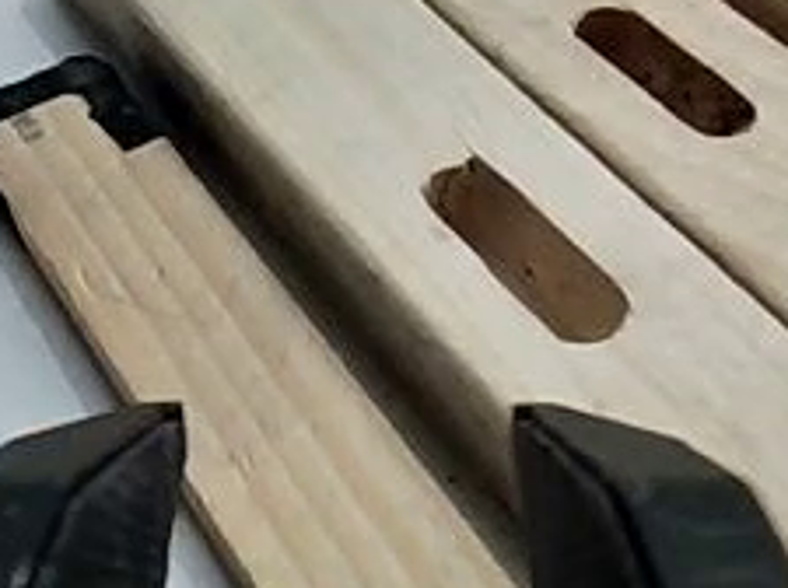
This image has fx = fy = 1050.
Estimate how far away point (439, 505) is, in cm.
12.6
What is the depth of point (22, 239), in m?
0.158
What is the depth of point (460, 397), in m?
0.126
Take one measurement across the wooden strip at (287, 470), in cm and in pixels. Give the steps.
Real size ~ 2.6 cm
Edge pixels: (205, 523), (379, 413)
Size in the image = sqrt((379 - 205)**2 + (523 - 413)**2) = 206 px
